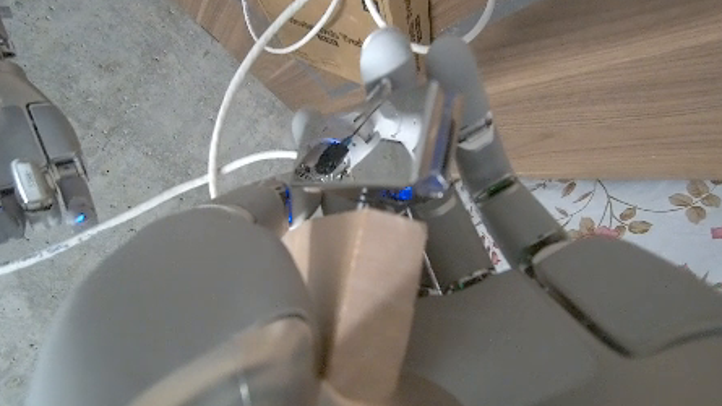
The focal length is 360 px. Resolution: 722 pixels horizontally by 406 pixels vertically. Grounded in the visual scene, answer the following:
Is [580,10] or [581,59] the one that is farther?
[581,59]

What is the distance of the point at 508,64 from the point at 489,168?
0.347m

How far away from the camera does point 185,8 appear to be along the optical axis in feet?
2.529

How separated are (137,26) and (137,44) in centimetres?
3.3

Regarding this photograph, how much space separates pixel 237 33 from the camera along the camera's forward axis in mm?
731

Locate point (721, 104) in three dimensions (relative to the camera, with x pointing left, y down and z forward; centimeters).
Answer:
(-32.2, -8.0, 31.8)

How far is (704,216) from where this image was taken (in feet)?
1.246

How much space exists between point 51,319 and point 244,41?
0.626 metres

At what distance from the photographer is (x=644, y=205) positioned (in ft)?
1.420

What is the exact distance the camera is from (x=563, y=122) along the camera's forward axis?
438 millimetres

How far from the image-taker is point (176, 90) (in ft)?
2.589

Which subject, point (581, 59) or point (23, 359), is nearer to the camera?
point (581, 59)

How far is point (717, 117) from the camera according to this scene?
0.329m

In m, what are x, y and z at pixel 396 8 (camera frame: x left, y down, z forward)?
(-0.033, -0.166, 0.337)

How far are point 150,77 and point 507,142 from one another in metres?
0.716

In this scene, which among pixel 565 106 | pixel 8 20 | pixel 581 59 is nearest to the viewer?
pixel 581 59

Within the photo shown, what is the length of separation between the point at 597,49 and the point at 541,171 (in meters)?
0.224

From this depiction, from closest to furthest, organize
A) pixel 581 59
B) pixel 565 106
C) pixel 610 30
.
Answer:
pixel 610 30 < pixel 581 59 < pixel 565 106

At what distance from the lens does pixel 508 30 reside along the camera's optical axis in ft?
1.237

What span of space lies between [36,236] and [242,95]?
0.475 m

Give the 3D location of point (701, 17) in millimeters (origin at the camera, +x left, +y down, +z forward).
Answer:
(-261, -131, 274)

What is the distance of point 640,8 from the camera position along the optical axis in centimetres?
29.3

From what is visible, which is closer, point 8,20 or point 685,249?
point 685,249
